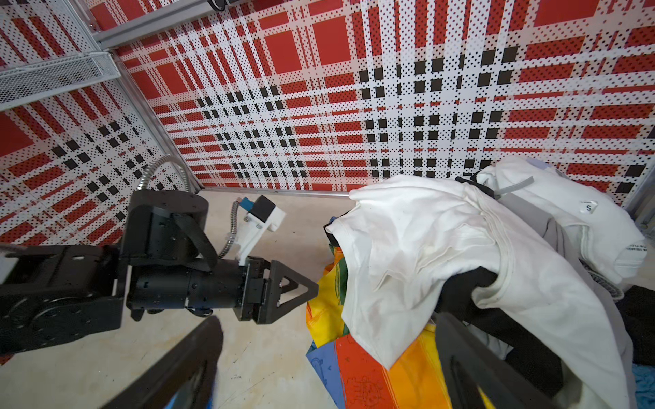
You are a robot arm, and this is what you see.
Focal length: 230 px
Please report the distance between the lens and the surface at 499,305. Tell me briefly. I'd estimate 22.7 centimetres.
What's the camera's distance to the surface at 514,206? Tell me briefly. Around 36.6 centimetres.
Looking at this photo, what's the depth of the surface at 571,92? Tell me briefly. The surface at 571,92 sits about 38.0 centimetres away.
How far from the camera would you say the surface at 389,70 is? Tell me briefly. 45.8 centimetres or so.
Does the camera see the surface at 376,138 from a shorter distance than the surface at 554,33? No.
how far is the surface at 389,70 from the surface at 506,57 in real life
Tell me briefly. About 19.4 centimetres, straight-line.
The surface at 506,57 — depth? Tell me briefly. The camera is 38.4 centimetres from the surface at 506,57.
